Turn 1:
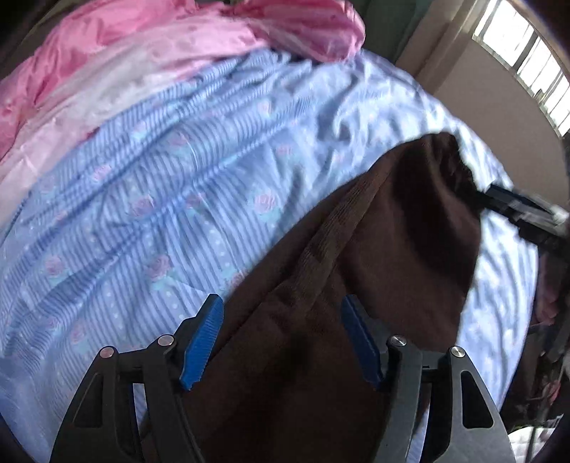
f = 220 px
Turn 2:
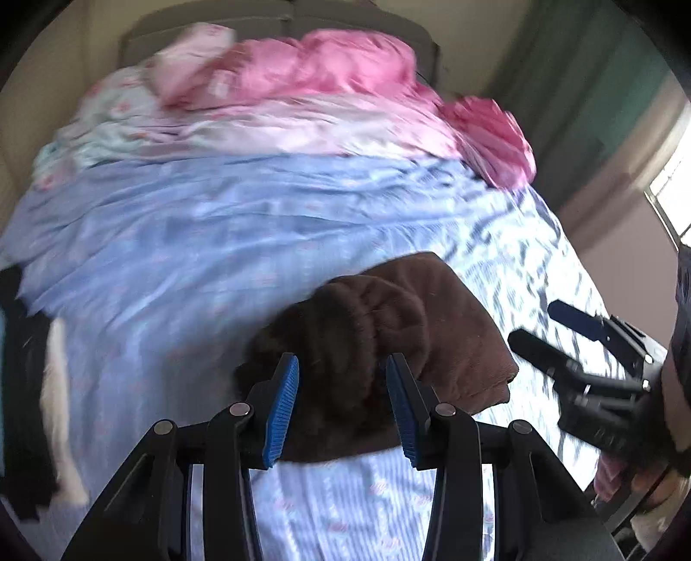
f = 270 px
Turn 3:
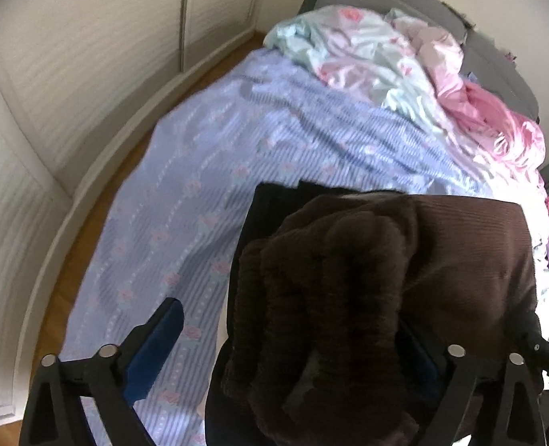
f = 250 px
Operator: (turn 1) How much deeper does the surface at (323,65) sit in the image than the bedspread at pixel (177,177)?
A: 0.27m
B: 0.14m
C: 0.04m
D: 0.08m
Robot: B: 0.14m
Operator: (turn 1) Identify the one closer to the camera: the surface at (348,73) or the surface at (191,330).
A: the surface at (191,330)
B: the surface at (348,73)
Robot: A: the surface at (191,330)
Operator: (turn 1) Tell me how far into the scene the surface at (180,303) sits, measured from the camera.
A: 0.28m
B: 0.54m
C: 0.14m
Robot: C: 0.14m
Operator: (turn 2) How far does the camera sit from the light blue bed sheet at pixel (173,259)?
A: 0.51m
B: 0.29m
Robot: B: 0.29m
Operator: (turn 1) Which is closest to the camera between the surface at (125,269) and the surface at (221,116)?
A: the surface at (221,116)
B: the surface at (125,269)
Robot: B: the surface at (125,269)
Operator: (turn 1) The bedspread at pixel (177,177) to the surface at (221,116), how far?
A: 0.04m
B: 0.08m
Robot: B: 0.08m
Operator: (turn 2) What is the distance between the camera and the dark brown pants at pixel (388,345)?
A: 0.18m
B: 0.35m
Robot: A: 0.18m
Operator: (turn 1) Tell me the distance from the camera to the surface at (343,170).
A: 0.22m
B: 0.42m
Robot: A: 0.22m
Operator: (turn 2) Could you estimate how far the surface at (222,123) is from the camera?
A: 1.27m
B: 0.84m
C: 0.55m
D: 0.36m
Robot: D: 0.36m
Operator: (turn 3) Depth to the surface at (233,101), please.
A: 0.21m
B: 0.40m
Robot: B: 0.40m
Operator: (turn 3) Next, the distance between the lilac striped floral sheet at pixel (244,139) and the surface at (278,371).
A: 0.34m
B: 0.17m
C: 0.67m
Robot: A: 0.34m
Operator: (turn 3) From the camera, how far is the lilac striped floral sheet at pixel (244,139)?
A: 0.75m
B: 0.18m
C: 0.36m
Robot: C: 0.36m
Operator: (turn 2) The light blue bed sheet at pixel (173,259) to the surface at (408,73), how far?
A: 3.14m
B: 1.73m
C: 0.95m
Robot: C: 0.95m
